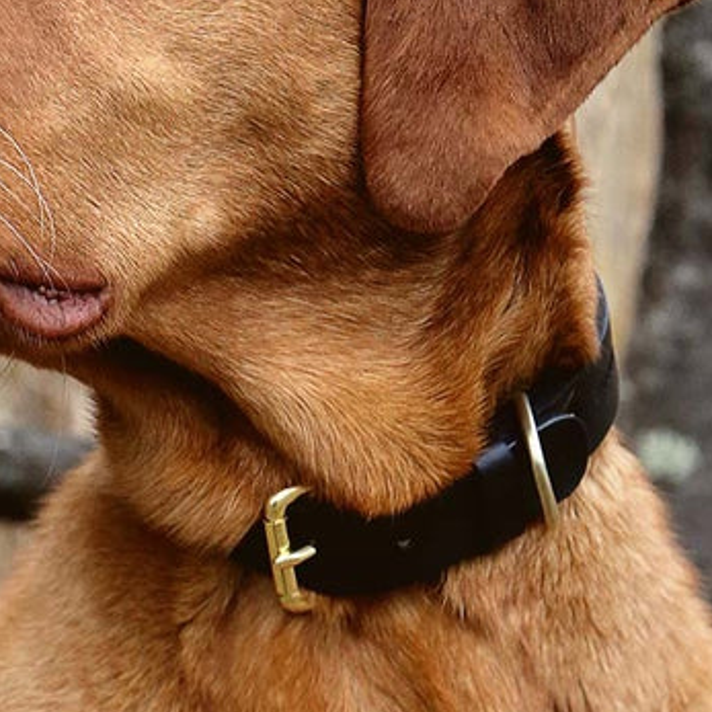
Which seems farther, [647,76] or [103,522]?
[647,76]

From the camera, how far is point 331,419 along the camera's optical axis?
257cm

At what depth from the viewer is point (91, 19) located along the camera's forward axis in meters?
2.46

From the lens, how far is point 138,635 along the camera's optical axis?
8.44 feet

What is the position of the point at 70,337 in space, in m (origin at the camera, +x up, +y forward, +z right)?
(0.02, 2.42, -0.32)

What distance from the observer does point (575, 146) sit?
266cm

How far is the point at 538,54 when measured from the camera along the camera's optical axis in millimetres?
2466

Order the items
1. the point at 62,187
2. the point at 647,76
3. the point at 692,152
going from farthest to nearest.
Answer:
the point at 647,76 → the point at 692,152 → the point at 62,187

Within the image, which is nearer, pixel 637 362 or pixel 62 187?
pixel 62 187

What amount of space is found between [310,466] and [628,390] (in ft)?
6.64

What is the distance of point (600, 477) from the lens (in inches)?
104

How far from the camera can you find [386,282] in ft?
8.51

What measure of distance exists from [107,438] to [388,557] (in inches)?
15.3

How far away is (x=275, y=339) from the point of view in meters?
2.59

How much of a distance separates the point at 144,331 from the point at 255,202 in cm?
20

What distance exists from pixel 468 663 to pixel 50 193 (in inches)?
28.2

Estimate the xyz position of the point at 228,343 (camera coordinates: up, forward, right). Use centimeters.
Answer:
(1, 258, -15)

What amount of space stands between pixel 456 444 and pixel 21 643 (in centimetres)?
59

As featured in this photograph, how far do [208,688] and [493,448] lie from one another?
0.43m

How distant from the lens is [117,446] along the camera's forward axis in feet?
8.67

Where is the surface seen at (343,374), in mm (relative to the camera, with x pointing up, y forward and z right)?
(-22, 2587, -15)

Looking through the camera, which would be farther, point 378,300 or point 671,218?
point 671,218

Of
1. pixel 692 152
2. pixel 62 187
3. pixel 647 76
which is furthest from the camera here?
pixel 647 76
